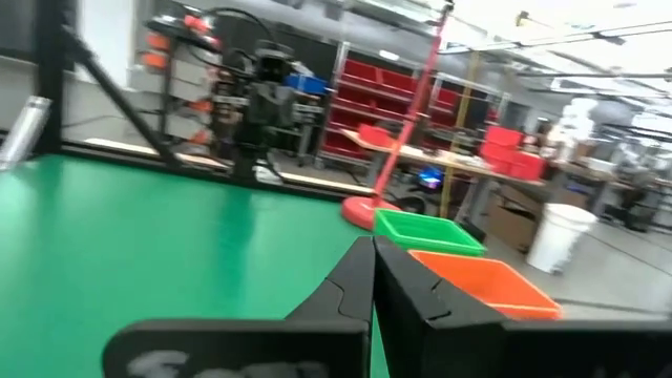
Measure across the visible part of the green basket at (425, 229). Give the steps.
Actual size ≈ 16.6 cm
Opposite edges: (374, 225), (479, 242)
Size in pixels = √((479 − 374)² + (242 − 225)²) = 106 px
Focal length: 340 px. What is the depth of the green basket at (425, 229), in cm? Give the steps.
Distance from the camera = focal length × actual size / size in pixels = 340 × 16.6 / 106 = 53.2 cm
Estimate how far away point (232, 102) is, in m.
0.534
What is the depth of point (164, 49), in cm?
241.7
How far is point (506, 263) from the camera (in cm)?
315.7
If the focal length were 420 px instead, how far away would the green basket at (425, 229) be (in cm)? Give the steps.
Distance from the camera = focal length × actual size / size in pixels = 420 × 16.6 / 106 = 65.8 cm
